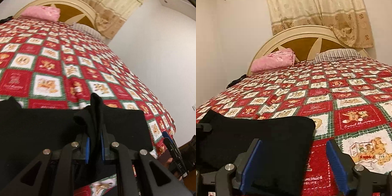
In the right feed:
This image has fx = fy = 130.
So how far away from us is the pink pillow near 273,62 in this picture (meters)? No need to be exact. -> around 1.57 m
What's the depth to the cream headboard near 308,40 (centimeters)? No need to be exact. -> around 178 cm
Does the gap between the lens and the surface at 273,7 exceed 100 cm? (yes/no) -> yes
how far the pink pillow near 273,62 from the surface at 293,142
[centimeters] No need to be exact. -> around 152 cm
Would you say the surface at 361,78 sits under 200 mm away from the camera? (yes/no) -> no
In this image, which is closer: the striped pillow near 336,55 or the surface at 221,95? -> the surface at 221,95
